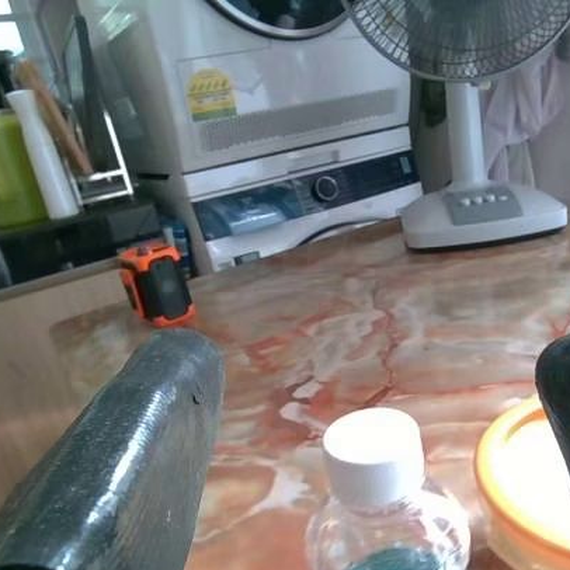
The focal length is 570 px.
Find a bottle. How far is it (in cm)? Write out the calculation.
Pixel: (389, 539)
Endpoints: (306, 546), (469, 538)
Span in the image = sqrt((469 - 306)^2 + (546 - 538)^2) = 163 px
True span ≈ 5.4 cm
Depth = focal length * true span / span in the image = 570 * 5.4 / 163 = 18.9 cm
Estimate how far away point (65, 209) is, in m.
1.085
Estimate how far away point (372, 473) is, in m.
0.167
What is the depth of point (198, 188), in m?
1.090
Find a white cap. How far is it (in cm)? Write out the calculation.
Pixel: (374, 445)
Endpoints: (326, 466), (421, 449)
Span in the image = sqrt((421 - 326)^2 + (466 - 449)^2) = 97 px
True span ≈ 3.0 cm
Depth = focal length * true span / span in the image = 570 * 3.0 / 97 = 17.6 cm
